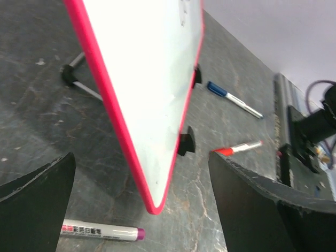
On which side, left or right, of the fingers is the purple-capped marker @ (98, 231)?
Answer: left
